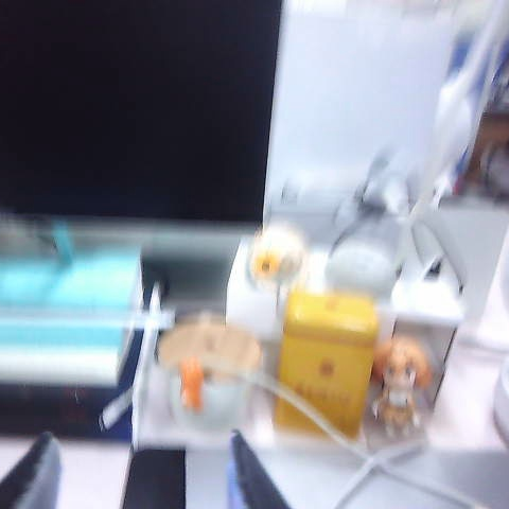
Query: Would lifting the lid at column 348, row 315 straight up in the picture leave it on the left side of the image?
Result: no
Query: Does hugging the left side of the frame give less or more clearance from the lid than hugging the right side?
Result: more
